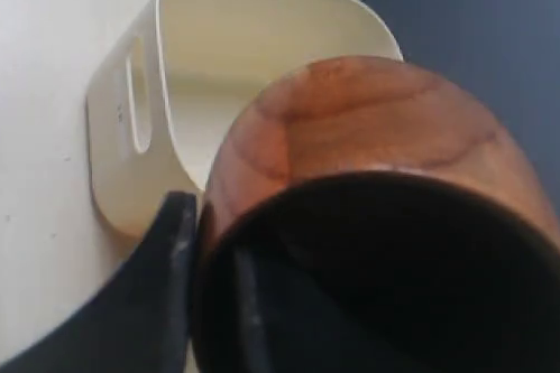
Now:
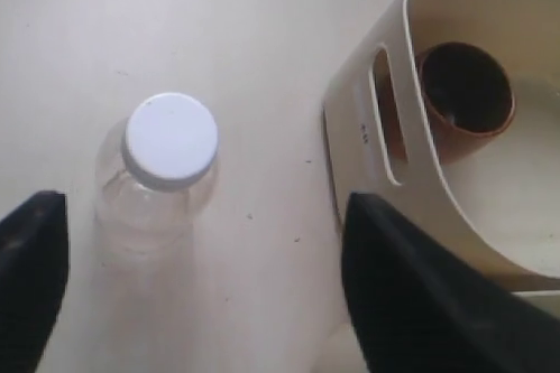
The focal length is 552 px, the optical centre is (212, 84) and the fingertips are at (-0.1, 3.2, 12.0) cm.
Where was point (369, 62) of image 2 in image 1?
[128, 49]
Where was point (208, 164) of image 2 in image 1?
out of view
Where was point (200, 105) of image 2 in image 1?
out of view
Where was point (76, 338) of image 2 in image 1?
out of view
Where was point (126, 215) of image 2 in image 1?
out of view
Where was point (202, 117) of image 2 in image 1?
out of view
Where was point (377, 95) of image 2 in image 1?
[132, 77]
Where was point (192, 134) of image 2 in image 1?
out of view
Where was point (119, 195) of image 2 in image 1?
out of view
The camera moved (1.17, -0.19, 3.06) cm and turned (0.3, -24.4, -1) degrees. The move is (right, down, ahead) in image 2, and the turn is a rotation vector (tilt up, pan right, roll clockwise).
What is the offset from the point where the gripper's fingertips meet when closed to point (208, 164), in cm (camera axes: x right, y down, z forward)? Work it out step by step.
Same point in image 1: out of view, so can't triangulate
Depth ≈ 22.6 cm
Right of the camera = (x - centre x) · depth / focal length = (208 - 212) · 22.6 / 552 = -0.2 cm
Down from the camera = (y - centre y) · depth / focal length = (164 - 84) · 22.6 / 552 = 3.3 cm
From the fingertips = (right, down, depth) - fingertips = (-0.2, 3.3, 22.6) - (-0.1, 3.2, 12.0) = (-0.1, 0.1, 10.6) cm
Would closing now pinch that exact spot? no
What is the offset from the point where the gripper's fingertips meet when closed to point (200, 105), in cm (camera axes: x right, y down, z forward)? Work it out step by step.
Same point in image 1: out of view, so can't triangulate
Depth ≈ 23.5 cm
Right of the camera = (x - centre x) · depth / focal length = (200 - 212) · 23.5 / 552 = -0.5 cm
Down from the camera = (y - centre y) · depth / focal length = (105 - 84) · 23.5 / 552 = 0.9 cm
From the fingertips = (right, down, depth) - fingertips = (-0.5, 0.9, 23.5) - (-0.1, 3.2, 12.0) = (-0.4, -2.3, 11.5) cm
Would closing now pinch that exact spot? no
